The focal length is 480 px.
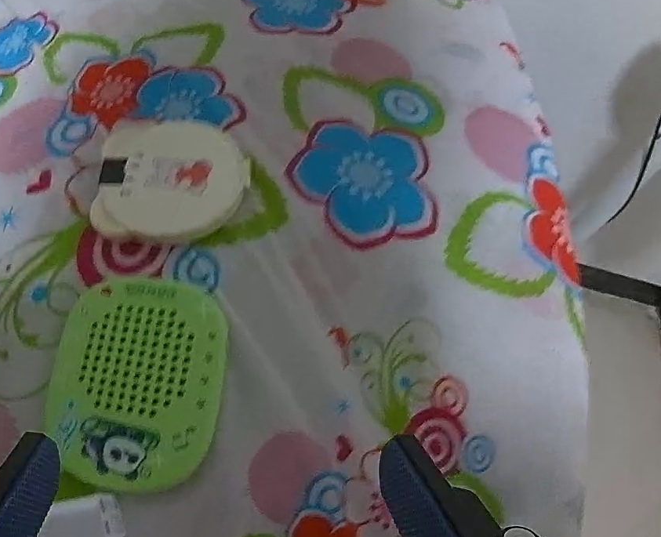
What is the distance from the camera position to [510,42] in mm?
342

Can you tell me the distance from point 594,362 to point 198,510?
3.739 feet

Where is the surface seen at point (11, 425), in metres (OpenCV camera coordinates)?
(-0.133, 0.066, 0.164)

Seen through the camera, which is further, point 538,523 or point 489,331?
point 489,331

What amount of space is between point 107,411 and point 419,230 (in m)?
0.17

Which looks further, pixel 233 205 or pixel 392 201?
pixel 392 201

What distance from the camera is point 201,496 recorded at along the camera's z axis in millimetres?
166

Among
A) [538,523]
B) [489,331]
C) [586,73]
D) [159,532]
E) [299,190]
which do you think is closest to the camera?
[159,532]

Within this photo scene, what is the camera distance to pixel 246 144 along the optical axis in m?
0.25

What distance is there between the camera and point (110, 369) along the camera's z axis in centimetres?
17.7

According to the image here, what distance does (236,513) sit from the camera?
16.5 cm

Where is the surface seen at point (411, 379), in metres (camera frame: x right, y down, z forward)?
(0.035, 0.046, 0.201)

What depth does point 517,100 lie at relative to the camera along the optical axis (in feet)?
1.00

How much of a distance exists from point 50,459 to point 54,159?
0.20 metres

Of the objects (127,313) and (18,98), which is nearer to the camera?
(127,313)

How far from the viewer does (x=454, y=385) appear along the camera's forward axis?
20.2 cm

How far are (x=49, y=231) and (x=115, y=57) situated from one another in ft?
0.46

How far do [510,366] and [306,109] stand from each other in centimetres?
17.5

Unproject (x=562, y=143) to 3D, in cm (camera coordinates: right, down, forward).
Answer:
(39.5, -20.9, 72.3)

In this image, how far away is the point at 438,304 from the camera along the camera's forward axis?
0.721ft

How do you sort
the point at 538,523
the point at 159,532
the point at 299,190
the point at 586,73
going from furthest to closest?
the point at 586,73, the point at 299,190, the point at 538,523, the point at 159,532

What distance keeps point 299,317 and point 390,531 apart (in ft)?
0.32

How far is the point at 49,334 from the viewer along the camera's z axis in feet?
0.61
